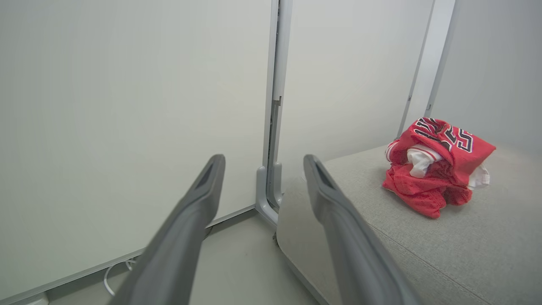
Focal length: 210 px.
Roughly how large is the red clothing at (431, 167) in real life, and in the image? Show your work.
Actual span ≈ 16.9 cm
Edge pixels: (412, 207), (452, 126)
Span in pixels = √((452 − 412)² + (207 − 126)²) = 90 px
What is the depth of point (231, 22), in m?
0.56
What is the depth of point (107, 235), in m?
0.54
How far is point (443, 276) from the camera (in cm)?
28.7
